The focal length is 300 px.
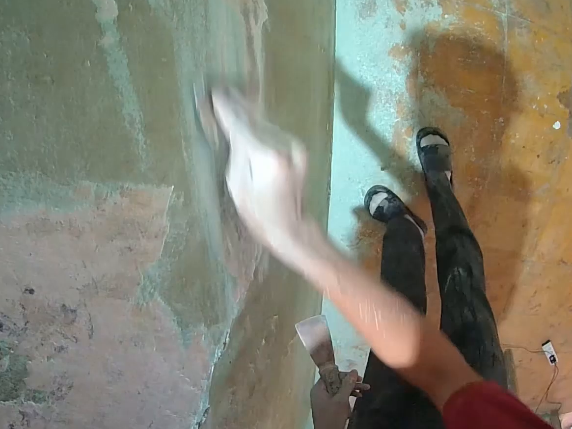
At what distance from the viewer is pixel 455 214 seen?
0.675m

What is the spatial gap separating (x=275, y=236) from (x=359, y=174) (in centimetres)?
83.2

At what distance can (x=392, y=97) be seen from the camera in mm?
891

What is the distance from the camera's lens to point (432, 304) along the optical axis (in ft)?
2.556

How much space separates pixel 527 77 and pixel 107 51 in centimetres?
111.1

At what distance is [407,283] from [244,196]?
70.6cm

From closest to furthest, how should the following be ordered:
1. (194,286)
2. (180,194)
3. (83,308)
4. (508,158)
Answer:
(83,308), (180,194), (194,286), (508,158)

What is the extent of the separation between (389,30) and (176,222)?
913 mm

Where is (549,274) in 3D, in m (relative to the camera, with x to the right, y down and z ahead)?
(1.204, 0.262, 0.961)

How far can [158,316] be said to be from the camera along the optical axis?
21.2cm

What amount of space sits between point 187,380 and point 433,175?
90.7 centimetres

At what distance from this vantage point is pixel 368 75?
0.876 m

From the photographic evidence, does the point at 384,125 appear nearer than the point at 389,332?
No

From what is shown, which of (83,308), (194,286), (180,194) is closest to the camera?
(83,308)

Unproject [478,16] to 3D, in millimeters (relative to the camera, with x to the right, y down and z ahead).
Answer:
(608, -641, 656)

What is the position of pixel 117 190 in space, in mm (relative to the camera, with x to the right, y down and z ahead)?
(-101, -15, 161)

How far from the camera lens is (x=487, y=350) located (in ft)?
1.348

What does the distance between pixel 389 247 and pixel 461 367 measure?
0.672m

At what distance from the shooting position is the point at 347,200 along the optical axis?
1099 millimetres

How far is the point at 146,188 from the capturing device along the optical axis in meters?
0.188

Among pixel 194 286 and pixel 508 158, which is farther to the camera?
pixel 508 158

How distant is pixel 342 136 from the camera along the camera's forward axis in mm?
1011

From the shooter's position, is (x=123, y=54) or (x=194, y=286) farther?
(x=194, y=286)
